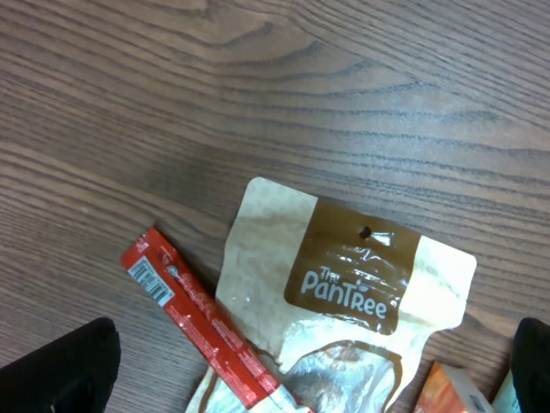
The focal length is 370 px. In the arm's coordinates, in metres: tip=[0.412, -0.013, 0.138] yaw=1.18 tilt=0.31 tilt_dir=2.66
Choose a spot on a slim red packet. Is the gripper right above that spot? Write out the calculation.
Slim red packet: pixel (154, 264)
Going straight down, the gripper lands at: (301, 232)
Gap right in the picture ≈ -0.093 m
Gap up in the picture ≈ -0.022 m
Picture right, in the arm's axes = (cos(yaw), sin(yaw)) = (cos(1.18), sin(1.18)) = (0.381, 0.925)
Picture up, in the arm's axes = (-sin(yaw), cos(yaw)) = (-0.925, 0.381)
Move = gap right · picture right + gap up · picture up = -0.093 · (0.381, 0.925) + (-0.022) · (-0.925, 0.381) = (-0.015, -0.094) m
Target = tip + move = (0.412, -0.013) + (-0.015, -0.094) = (0.397, -0.107) m
Distance to move = √((-0.015)² + (-0.094)²) = 0.095 m
Lined up (within 0.02 m)? 0.095 ≥ 0.02, so no
